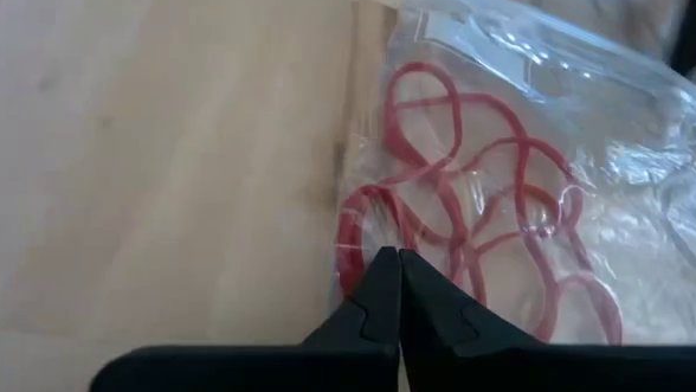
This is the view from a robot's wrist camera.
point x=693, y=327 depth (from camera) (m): 0.13
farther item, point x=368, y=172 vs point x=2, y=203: point x=368, y=172
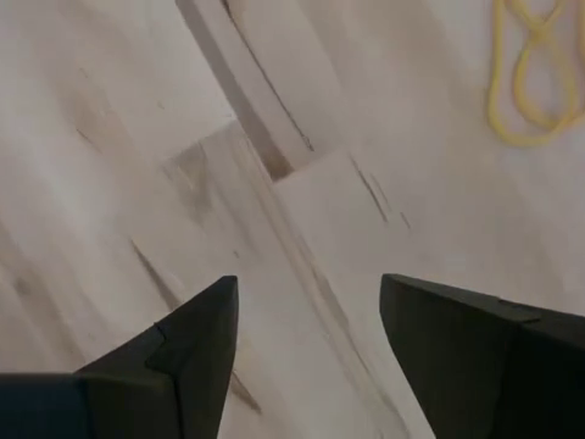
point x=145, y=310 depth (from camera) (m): 0.18
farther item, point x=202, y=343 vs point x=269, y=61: point x=269, y=61
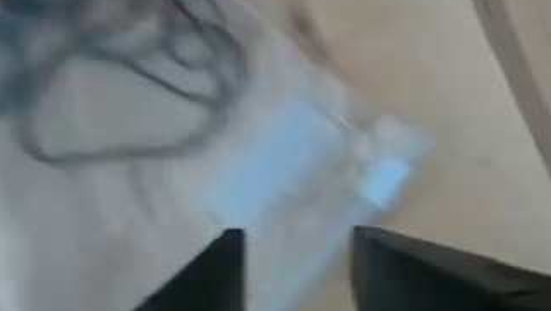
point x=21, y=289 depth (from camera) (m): 0.18
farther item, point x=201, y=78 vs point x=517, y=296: point x=201, y=78
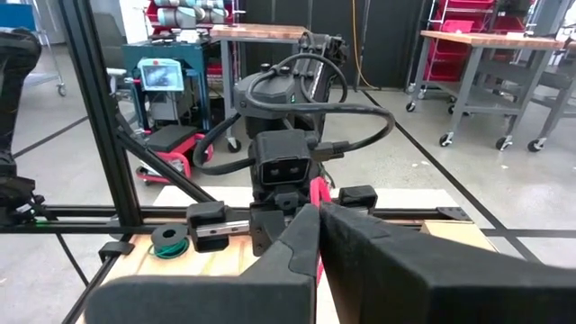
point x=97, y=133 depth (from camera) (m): 0.50
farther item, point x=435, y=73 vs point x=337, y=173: point x=435, y=73
